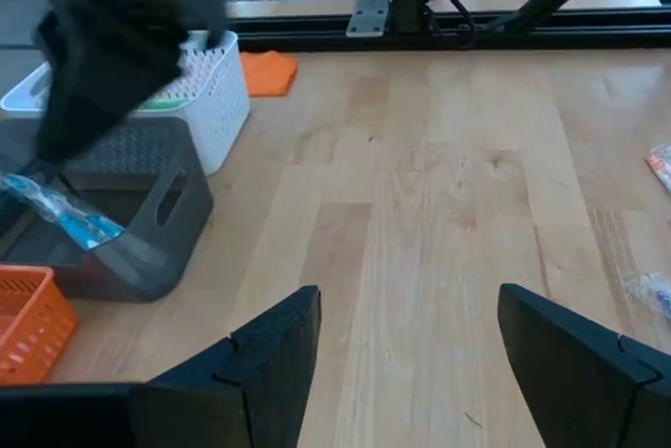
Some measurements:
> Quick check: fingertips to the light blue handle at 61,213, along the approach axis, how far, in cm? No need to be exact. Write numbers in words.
Twenty-four centimetres.
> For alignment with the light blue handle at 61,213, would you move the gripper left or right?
Left.
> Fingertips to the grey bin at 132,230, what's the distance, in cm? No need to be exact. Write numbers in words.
Twenty-three centimetres.
